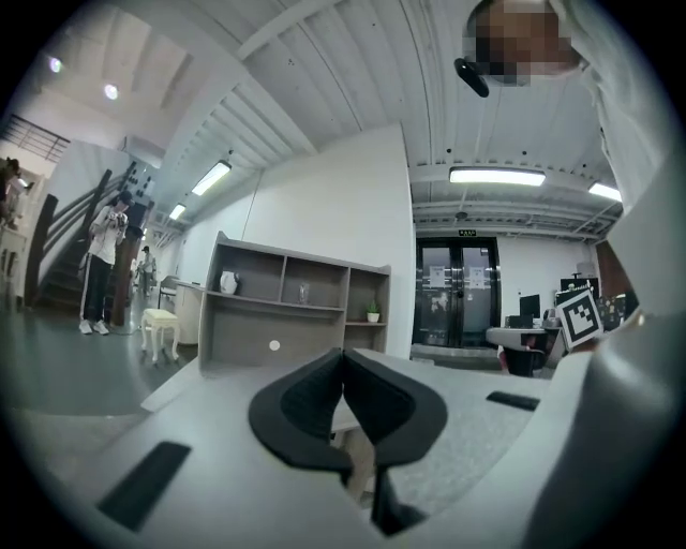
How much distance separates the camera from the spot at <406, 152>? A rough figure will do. 167 centimeters
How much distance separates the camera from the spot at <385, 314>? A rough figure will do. 86 centimeters
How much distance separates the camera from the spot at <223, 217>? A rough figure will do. 240 centimeters
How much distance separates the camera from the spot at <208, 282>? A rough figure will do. 56 centimeters
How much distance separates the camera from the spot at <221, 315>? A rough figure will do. 66 centimeters
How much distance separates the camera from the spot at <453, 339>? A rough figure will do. 285 centimeters
